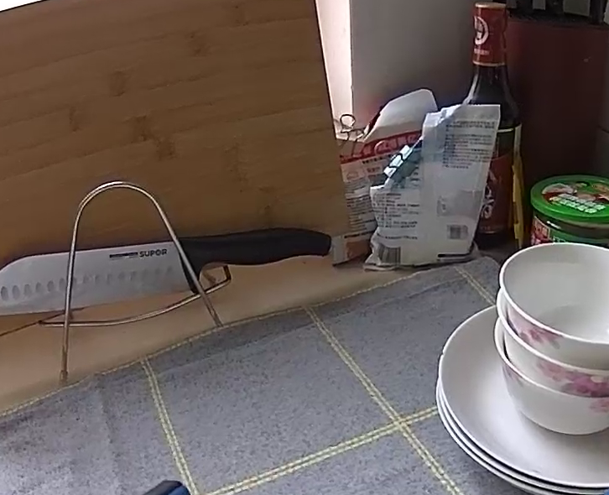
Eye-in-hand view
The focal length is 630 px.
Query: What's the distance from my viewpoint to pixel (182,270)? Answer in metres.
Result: 0.500
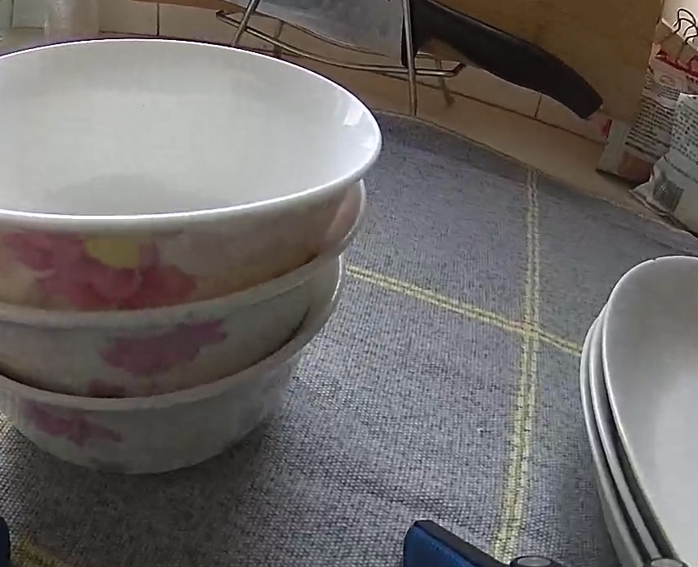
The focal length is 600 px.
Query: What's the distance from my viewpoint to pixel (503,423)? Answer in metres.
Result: 0.194
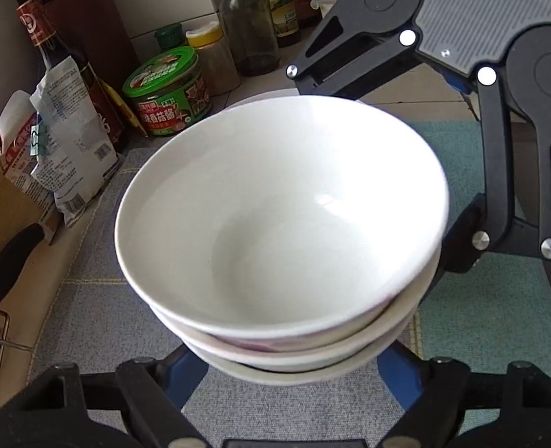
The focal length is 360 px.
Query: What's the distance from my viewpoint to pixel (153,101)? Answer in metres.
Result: 0.402
